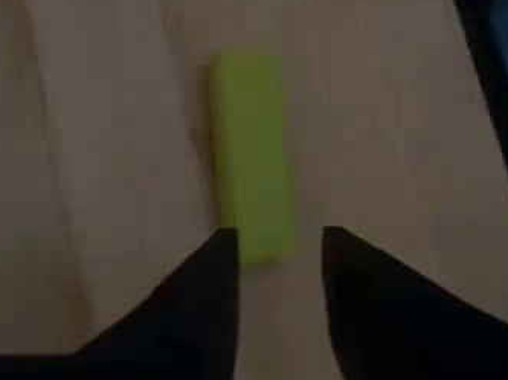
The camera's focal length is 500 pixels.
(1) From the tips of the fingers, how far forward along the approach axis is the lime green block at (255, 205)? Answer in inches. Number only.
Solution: 2.5
